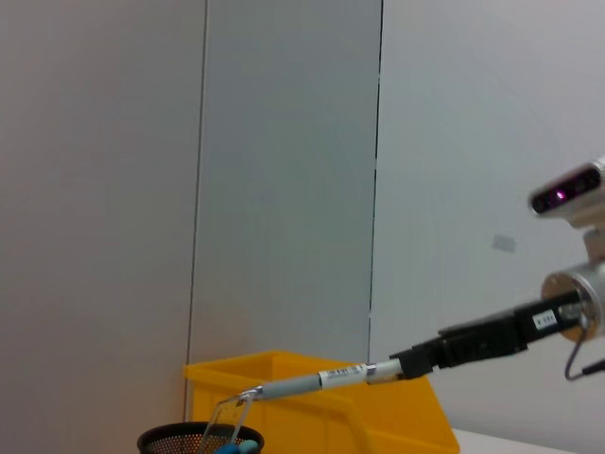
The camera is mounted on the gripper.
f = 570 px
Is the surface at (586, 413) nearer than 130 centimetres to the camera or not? Yes.
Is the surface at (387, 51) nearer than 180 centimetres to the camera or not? Yes.
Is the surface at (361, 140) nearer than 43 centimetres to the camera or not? No.
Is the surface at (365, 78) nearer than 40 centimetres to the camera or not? No.
